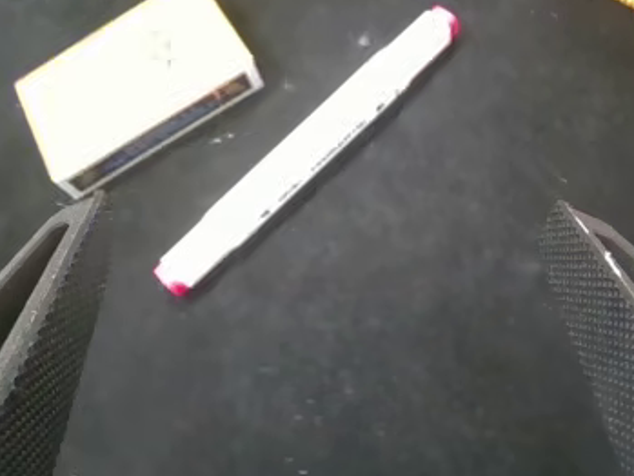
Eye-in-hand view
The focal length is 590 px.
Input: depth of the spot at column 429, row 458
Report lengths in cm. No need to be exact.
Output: 19 cm.
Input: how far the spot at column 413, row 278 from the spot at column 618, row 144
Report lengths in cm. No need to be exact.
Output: 9 cm.
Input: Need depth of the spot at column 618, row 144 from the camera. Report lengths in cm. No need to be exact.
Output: 21 cm.
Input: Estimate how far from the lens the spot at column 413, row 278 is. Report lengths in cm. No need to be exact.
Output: 21 cm.
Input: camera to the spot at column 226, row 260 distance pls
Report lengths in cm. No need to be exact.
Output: 22 cm.
